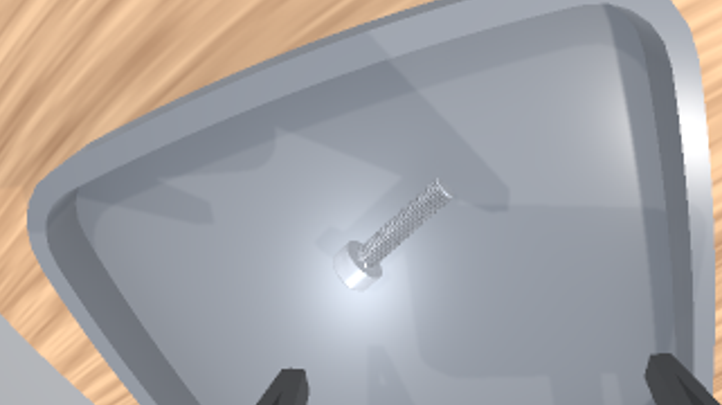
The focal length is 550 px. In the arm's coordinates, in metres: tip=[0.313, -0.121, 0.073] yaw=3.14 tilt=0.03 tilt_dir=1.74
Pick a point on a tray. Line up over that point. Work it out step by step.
Tray: at (466, 304)
Spot straight below the gripper: (465, 250)
Offset right in the image ~ 0.001 m
Offset up in the image ~ -0.017 m
Image right, in the arm's axes = (cos(yaw), sin(yaw)) = (cos(3.14), sin(3.14)) = (-1.000, 0.002)
Image up, in the arm's axes = (-sin(yaw), cos(yaw)) = (-0.002, -1.000)
Move = offset right * image right + offset up * image up = 0.001 * (-1.000, 0.002) + (-0.017) * (-0.002, -1.000) = (-0.001, 0.017) m
Goal = tip + move = (0.313, -0.121) + (-0.001, 0.017) = (0.312, -0.104) m
Length of the move = sqrt((-0.001)**2 + 0.017**2) = 0.017 m
Lined up to begin with (within 0.02 m)? 0.017 < 0.02, so yes
